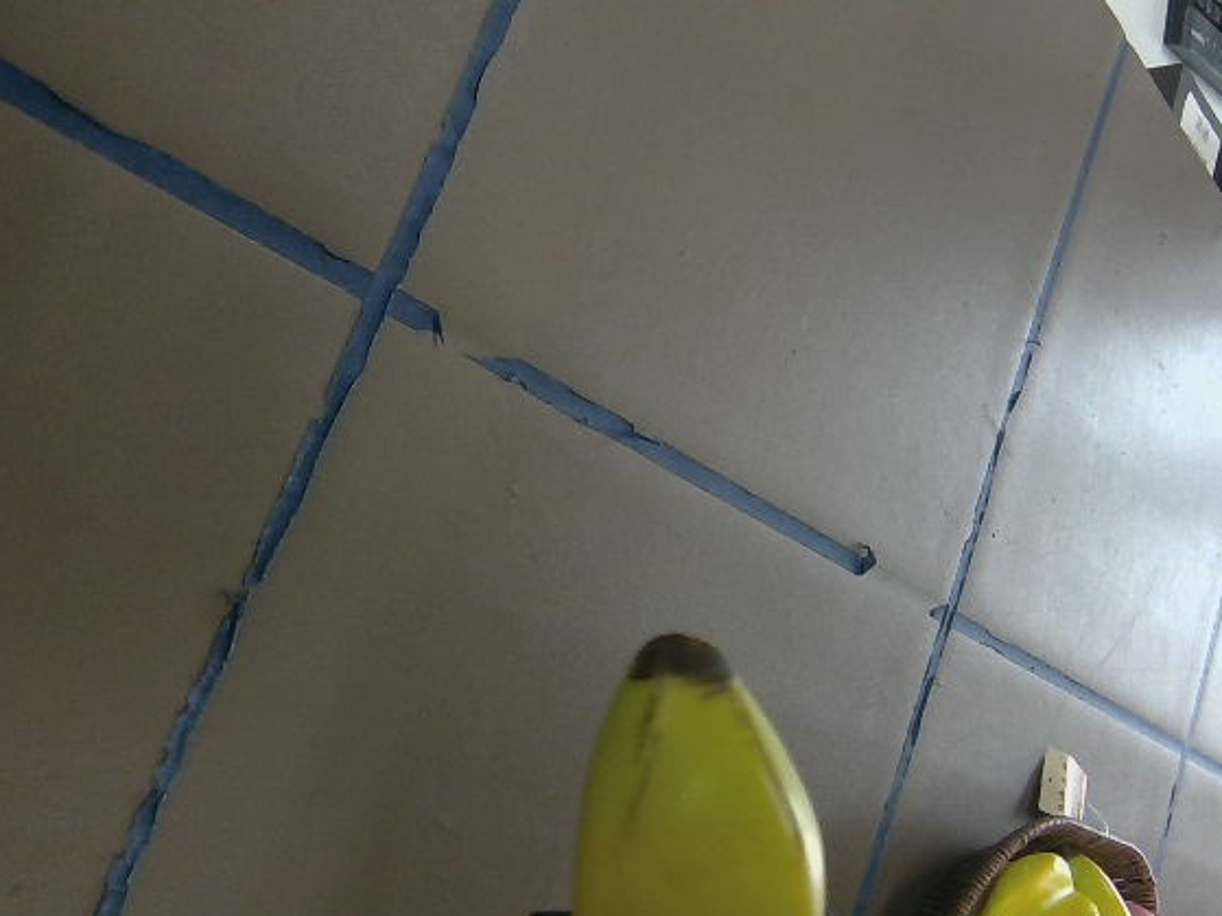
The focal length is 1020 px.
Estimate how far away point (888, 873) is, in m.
0.565
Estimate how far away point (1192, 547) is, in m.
0.801
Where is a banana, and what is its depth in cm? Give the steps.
Pixel: (698, 829)
Opposite edges: (586, 789), (803, 789)
Span in pixels = 803 - 586 = 217 px
Physical span ~ 3.0 cm
Distance from the camera = focal length * physical span / span in pixels = 1020 * 3.0 / 217 = 14.1 cm
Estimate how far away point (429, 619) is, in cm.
36.7
